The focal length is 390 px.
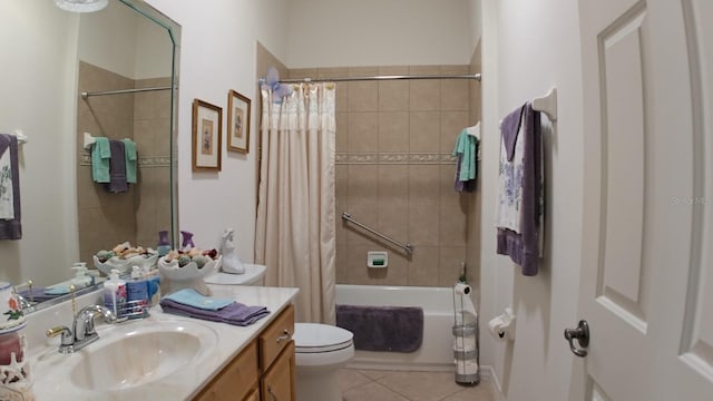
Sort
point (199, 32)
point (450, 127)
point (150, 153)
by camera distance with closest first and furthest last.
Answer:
point (150, 153), point (199, 32), point (450, 127)

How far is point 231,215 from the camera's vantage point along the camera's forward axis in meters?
2.39

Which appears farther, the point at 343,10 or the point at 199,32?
the point at 343,10

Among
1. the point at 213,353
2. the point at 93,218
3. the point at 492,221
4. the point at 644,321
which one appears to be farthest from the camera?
the point at 492,221

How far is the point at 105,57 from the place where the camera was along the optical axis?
55.6 inches

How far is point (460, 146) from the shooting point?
2941mm

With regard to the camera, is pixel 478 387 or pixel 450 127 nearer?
pixel 478 387

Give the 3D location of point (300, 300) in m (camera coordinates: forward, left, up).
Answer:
(2.74, 0.39, -0.69)

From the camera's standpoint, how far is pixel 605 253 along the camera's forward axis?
95 cm

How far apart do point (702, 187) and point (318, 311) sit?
2.41 m

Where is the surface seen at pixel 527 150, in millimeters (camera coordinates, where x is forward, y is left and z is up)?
(1542, -669, 194)

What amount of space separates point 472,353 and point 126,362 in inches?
84.9

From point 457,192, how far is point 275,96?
1.71m

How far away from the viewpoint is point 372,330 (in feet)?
9.46

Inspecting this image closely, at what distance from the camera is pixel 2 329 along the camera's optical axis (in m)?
0.83

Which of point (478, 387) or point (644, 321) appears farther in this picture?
point (478, 387)

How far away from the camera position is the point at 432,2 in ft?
11.2

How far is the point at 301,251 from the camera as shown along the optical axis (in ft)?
8.86

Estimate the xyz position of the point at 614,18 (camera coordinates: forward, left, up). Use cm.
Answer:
(88, -58, 41)

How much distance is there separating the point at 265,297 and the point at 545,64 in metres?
1.47

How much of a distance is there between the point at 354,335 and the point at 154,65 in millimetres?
2170

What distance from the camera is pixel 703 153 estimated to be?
23.8 inches

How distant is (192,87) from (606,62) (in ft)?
5.68
